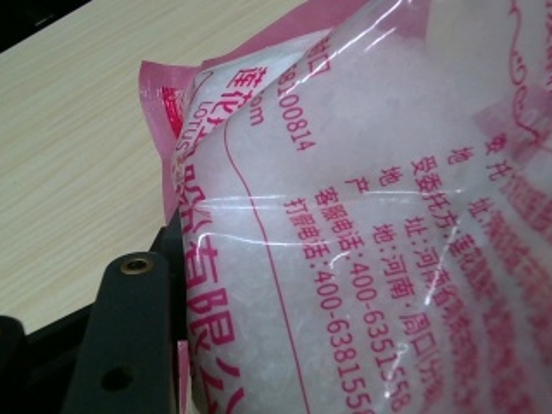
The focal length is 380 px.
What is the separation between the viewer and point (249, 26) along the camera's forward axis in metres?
0.277

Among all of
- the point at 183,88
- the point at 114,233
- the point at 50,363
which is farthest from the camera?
the point at 114,233

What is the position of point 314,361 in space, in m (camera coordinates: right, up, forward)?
(0.008, -0.030, 0.073)

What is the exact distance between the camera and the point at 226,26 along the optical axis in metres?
0.285

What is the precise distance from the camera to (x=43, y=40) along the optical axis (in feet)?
1.175

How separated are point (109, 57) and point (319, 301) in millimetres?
305

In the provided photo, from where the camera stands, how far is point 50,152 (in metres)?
0.253

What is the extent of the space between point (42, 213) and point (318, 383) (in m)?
0.215

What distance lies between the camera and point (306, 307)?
7.8 centimetres

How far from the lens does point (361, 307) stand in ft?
0.256

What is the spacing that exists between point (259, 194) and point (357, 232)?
0.081 ft

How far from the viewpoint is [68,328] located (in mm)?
63

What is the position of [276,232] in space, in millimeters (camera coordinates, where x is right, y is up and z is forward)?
(0, -6, 86)

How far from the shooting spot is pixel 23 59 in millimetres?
346

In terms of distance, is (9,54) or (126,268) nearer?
(126,268)

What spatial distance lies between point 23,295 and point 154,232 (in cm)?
7.7

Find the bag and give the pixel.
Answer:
(418, 214)
